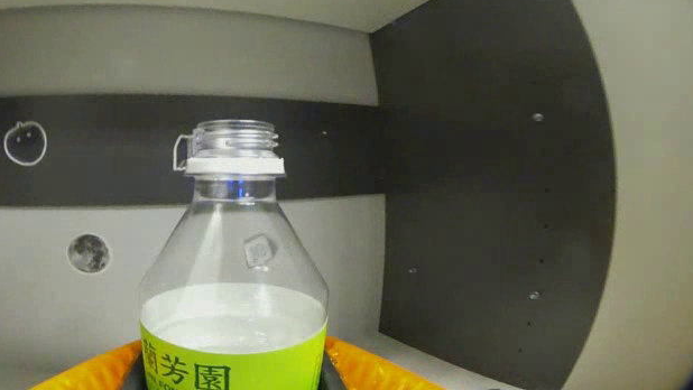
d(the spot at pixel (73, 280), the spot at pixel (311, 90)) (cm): 33
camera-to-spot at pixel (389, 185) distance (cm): 43
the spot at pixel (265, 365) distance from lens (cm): 9
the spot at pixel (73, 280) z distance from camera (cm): 25
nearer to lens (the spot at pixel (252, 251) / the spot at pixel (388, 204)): spot at pixel (252, 251)
